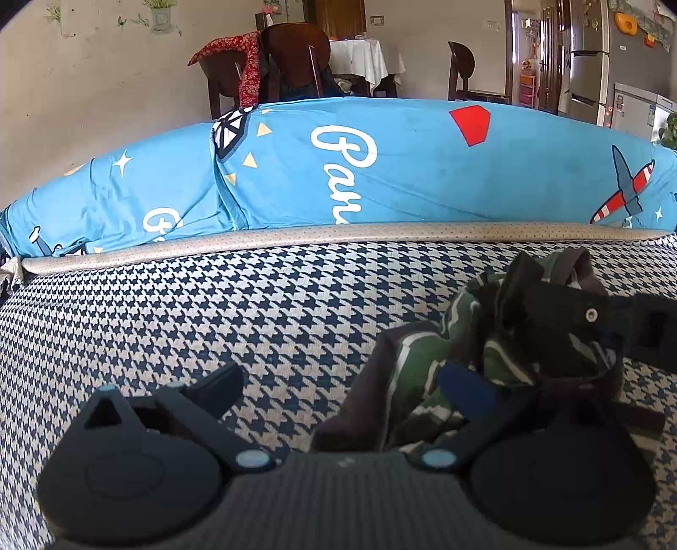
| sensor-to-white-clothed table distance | 55.2 in. |
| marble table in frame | No. |
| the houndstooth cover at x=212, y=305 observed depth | 13.0 in. |
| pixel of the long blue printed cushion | x=423, y=169 |
